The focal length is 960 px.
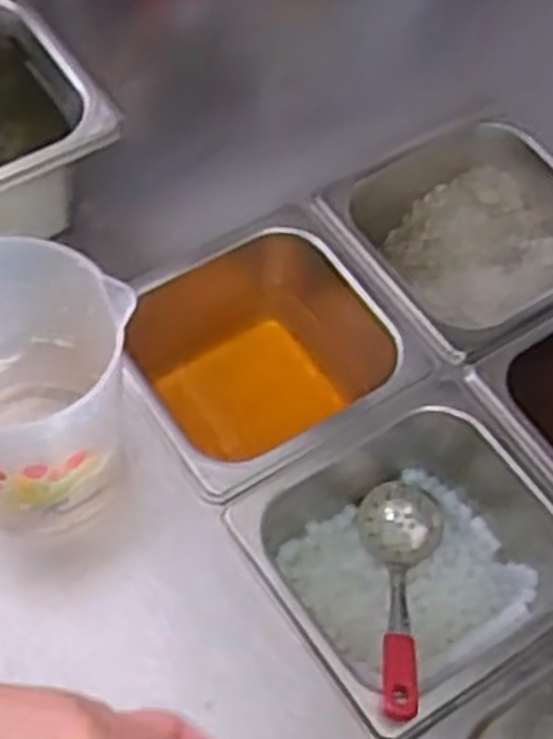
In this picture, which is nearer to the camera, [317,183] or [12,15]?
[12,15]

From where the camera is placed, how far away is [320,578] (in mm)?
605

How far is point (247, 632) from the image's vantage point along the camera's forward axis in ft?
1.69

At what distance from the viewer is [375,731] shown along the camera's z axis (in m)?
0.49

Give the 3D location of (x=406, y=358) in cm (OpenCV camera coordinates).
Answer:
(8.1, -0.6, 61.2)

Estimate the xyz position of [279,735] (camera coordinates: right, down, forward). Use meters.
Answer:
(0.002, 0.188, 0.481)

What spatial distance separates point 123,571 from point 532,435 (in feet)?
0.83

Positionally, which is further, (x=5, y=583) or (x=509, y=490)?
(x=509, y=490)

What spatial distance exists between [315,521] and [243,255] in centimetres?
19.0

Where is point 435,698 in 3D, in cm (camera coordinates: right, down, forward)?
(8.4, 17.3, 49.8)

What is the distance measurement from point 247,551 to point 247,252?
225 millimetres

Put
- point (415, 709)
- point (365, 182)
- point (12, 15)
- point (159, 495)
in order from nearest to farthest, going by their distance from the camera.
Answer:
point (415, 709) → point (159, 495) → point (12, 15) → point (365, 182)

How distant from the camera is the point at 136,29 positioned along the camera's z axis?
0.91m

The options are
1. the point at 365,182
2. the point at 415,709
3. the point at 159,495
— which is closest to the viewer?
the point at 415,709

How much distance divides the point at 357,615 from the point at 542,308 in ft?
0.77

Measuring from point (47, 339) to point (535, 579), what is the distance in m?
0.33

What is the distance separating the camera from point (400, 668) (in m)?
0.51

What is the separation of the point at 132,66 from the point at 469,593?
23.84 inches

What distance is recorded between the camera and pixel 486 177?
731mm

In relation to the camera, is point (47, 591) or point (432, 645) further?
point (432, 645)

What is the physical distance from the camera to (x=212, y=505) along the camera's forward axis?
0.55 m

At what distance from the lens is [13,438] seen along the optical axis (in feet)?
1.41

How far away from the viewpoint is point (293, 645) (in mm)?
509
